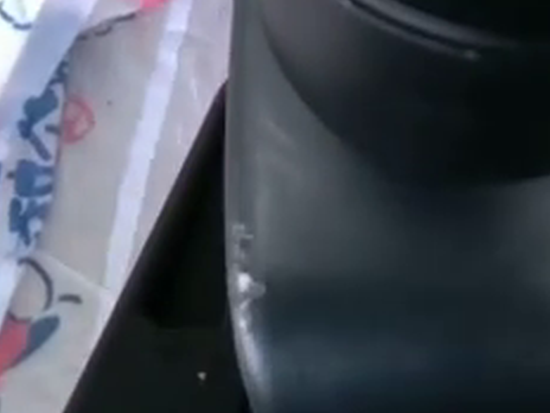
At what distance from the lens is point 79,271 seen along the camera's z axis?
0.293 metres

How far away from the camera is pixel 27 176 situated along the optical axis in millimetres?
296

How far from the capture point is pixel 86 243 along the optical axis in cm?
29.1

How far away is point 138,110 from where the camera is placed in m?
0.294

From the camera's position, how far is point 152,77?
295mm

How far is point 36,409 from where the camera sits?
0.961 feet

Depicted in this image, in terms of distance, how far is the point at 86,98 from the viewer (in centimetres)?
29.8

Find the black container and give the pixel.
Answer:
(484,179)
